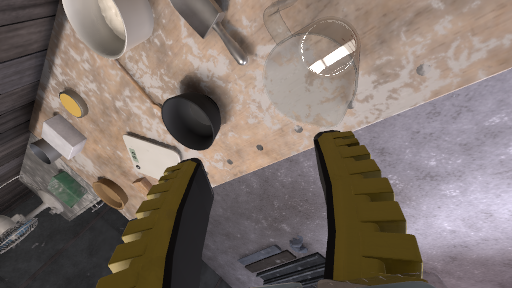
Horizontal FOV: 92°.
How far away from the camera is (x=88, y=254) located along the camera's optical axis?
2.700m

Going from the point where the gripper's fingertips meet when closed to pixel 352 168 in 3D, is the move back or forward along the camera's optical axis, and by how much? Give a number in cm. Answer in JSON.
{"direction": "back", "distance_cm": 4.5}

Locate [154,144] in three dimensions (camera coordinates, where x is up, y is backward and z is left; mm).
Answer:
(-2, -757, 310)

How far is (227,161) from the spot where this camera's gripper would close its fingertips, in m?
0.558

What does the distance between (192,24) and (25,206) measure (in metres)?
3.100

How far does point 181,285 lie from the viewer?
79 mm

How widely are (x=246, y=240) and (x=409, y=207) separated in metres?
1.701

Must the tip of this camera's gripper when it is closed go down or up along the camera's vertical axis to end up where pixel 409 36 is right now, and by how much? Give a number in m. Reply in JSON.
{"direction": "up", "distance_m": 0.172}

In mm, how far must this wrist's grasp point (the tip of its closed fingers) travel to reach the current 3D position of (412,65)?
366

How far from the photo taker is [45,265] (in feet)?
7.994

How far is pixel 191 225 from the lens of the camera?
107 mm

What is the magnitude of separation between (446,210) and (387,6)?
1634mm

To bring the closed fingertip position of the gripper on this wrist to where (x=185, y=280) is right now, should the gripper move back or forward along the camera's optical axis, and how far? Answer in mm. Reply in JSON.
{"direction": "back", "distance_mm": 55}

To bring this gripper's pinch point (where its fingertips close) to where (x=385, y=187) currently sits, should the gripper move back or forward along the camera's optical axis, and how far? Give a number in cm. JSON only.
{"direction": "back", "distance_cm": 5.9}

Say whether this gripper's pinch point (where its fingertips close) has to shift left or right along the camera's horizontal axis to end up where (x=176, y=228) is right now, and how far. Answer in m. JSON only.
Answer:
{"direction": "left", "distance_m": 0.032}

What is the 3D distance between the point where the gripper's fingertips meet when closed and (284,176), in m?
1.799

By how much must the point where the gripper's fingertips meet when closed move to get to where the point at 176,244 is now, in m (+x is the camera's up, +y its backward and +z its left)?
(-0.019, 0.054, 0.030)

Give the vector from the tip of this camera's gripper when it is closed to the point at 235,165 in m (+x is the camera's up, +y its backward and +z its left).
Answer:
(-0.044, -0.548, 0.059)

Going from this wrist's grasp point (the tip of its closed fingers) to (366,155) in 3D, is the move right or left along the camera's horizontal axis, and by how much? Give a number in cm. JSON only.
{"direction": "right", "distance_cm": 4.3}

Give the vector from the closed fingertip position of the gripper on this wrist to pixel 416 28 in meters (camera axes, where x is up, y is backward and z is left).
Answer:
(0.180, -0.214, -0.226)
